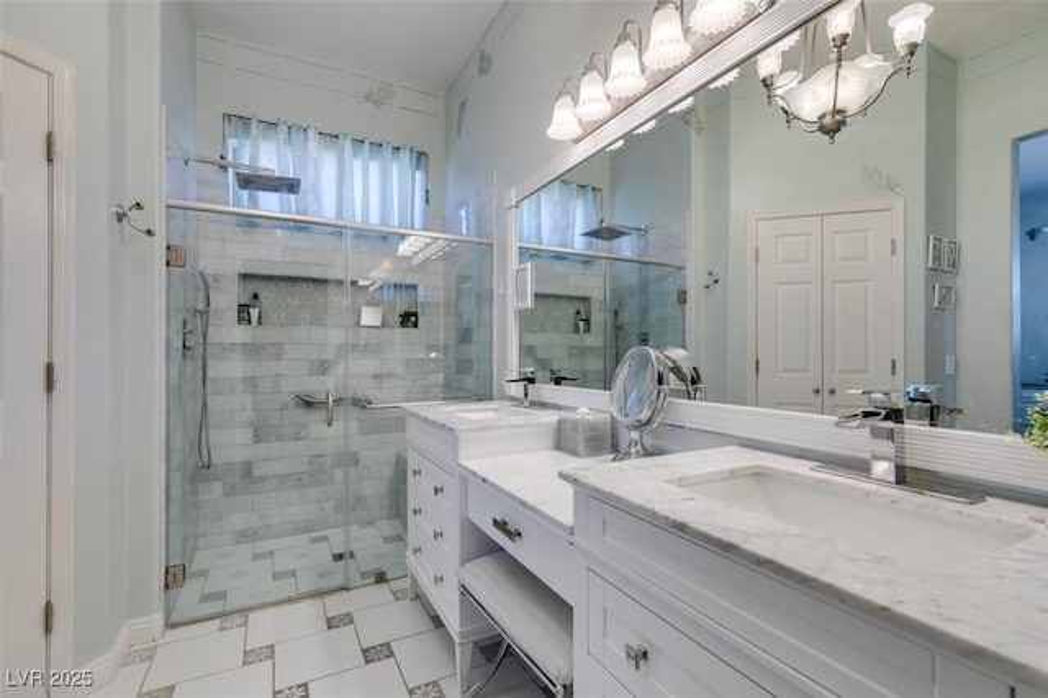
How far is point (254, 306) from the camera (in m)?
2.740
